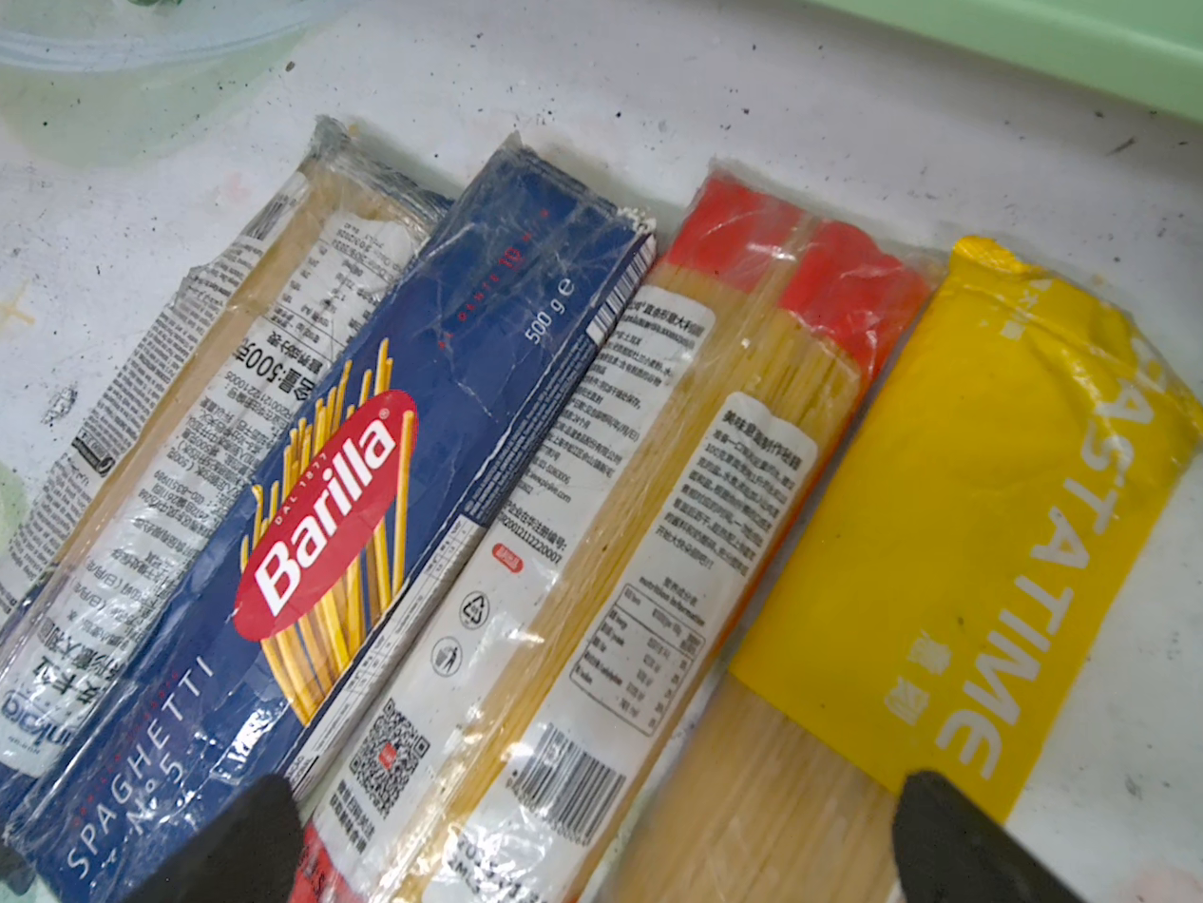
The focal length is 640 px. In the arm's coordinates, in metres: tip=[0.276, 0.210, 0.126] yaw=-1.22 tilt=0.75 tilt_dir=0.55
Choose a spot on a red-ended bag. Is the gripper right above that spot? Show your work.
Red-ended bag: at (651, 472)
Going straight down, the gripper lands at: (651, 723)
Offset right in the image ~ 0.003 m
Offset up in the image ~ 0.066 m
Image right, in the arm's axes = (cos(yaw), sin(yaw)) = (cos(-1.22), sin(-1.22)) = (0.344, -0.939)
Image up, in the arm's axes = (-sin(yaw), cos(yaw)) = (0.939, 0.344)
Move = offset right * image right + offset up * image up = 0.003 * (0.344, -0.939) + 0.066 * (0.939, 0.344) = (0.063, 0.020) m
Goal = tip + move = (0.276, 0.210) + (0.063, 0.020) = (0.339, 0.230) m
Distance to move = sqrt(0.063**2 + 0.020**2) = 0.066 m
Lined up (within 0.02 m)? 0.066 >= 0.02, so no
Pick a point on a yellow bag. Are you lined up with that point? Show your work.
Yellow bag: at (986, 510)
Going straight down, the gripper lands at: (651, 723)
Offset right in the image ~ 0.095 m
Offset up in the image ~ 0.053 m
Image right, in the arm's axes = (cos(yaw), sin(yaw)) = (cos(-1.22), sin(-1.22)) = (0.344, -0.939)
Image up, in the arm's axes = (-sin(yaw), cos(yaw)) = (0.939, 0.344)
Move = offset right * image right + offset up * image up = 0.095 * (0.344, -0.939) + 0.053 * (0.939, 0.344) = (0.082, -0.071) m
Goal = tip + move = (0.276, 0.210) + (0.082, -0.071) = (0.358, 0.139) m
Distance to move = sqrt(0.082**2 + (-0.071)**2) = 0.108 m
Lined up (within 0.02 m)? 0.108 >= 0.02, so no
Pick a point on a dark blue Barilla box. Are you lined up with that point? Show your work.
Dark blue Barilla box: at (373, 482)
Going straight down, the gripper lands at: (651, 723)
Offset right in the image ~ -0.082 m
Offset up in the image ~ 0.065 m
Image right, in the arm's axes = (cos(yaw), sin(yaw)) = (cos(-1.22), sin(-1.22)) = (0.344, -0.939)
Image up, in the arm's axes = (-sin(yaw), cos(yaw)) = (0.939, 0.344)
Move = offset right * image right + offset up * image up = -0.082 * (0.344, -0.939) + 0.065 * (0.939, 0.344) = (0.033, 0.099) m
Goal = tip + move = (0.276, 0.210) + (0.033, 0.099) = (0.309, 0.309) m
Distance to move = sqrt(0.033**2 + 0.099**2) = 0.104 m
Lined up (within 0.02 m)? 0.104 >= 0.02, so no
